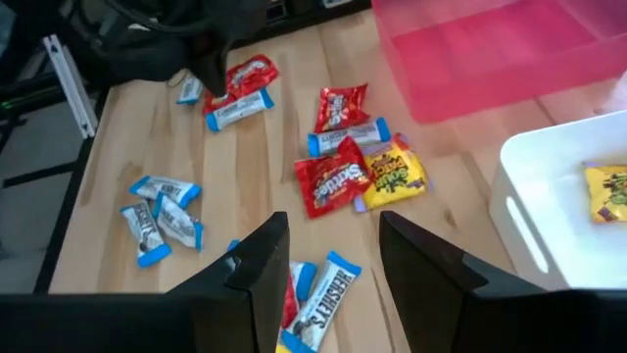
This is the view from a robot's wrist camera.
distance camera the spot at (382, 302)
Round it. 28 centimeters
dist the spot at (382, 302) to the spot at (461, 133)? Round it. 20 centimeters
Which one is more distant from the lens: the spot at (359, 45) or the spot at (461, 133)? the spot at (359, 45)
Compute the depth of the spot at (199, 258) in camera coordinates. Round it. 34 centimeters
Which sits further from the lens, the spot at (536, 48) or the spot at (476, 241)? the spot at (536, 48)
